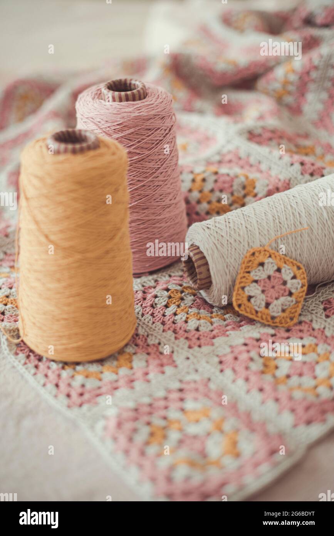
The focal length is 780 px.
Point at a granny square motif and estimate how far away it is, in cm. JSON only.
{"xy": [270, 288], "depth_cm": 61.0}
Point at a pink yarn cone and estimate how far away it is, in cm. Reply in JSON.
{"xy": [144, 164], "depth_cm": 63.7}
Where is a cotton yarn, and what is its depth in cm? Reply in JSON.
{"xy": [74, 247], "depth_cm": 55.3}
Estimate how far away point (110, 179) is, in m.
0.545
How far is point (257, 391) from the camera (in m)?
0.556
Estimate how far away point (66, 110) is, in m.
0.888
